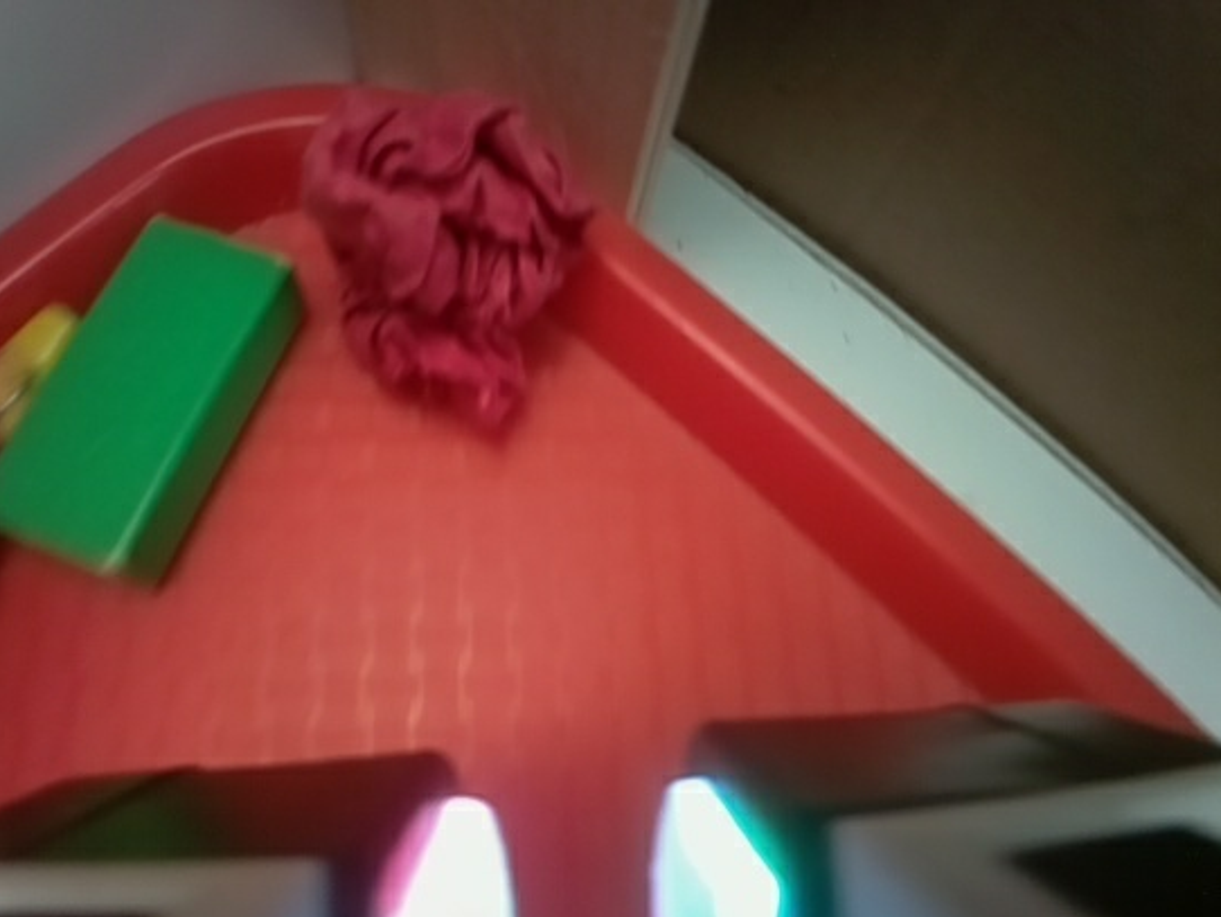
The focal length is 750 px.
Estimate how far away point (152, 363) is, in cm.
12.3
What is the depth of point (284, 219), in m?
0.148
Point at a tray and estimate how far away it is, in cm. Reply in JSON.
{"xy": [688, 546], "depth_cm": 14.0}
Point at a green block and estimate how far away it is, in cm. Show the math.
Pixel: (113, 460)
Opposite edges: (66, 355), (230, 444)
Apparent size = √((230 − 66)² + (444 − 355)²) = 187 px
Real size ≈ 3.1 cm
Depth = focal length × real size / apparent size = 750 × 3.1 / 187 = 12.4 cm
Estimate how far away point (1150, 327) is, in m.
0.128
